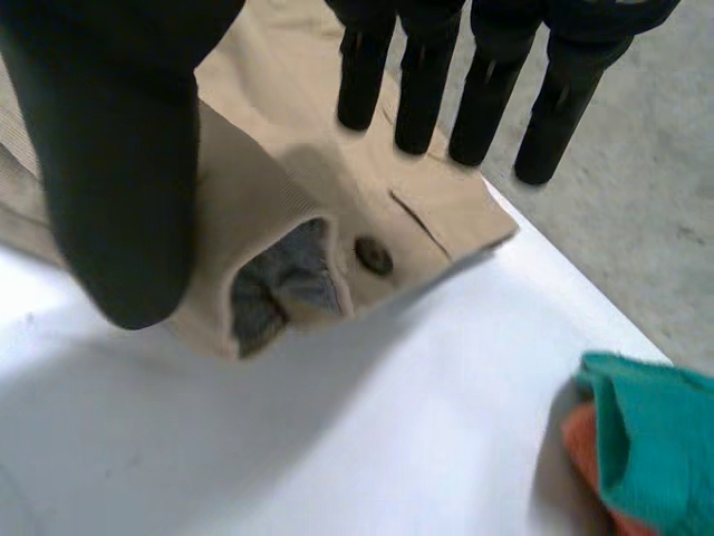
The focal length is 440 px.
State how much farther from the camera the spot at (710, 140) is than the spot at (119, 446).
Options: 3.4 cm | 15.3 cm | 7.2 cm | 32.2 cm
32.2 cm

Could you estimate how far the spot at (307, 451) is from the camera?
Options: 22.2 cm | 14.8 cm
14.8 cm

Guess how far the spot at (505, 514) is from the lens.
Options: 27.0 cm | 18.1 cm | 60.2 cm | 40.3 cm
18.1 cm

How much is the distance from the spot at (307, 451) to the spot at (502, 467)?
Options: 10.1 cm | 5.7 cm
10.1 cm

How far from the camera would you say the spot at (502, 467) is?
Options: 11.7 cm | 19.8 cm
19.8 cm

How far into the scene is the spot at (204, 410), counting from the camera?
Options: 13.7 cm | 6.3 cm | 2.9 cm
13.7 cm

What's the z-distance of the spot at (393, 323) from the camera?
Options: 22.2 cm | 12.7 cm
22.2 cm

